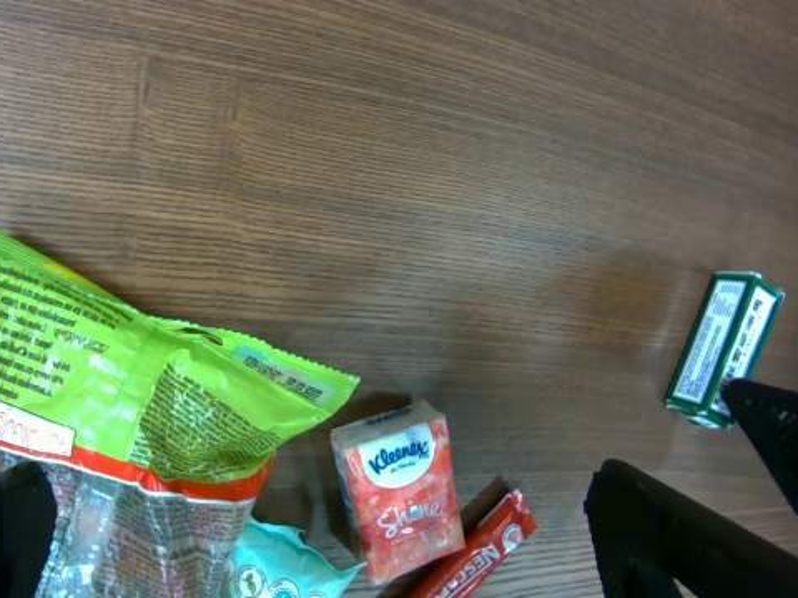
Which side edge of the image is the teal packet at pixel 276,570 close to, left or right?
Left

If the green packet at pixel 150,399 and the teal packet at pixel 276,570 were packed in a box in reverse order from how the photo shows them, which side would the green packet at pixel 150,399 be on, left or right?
Right

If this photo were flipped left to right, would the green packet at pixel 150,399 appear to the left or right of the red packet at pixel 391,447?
Right

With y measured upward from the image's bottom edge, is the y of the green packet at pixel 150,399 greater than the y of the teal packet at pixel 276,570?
Yes

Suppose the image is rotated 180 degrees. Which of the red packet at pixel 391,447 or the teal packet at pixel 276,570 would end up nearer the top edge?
The teal packet

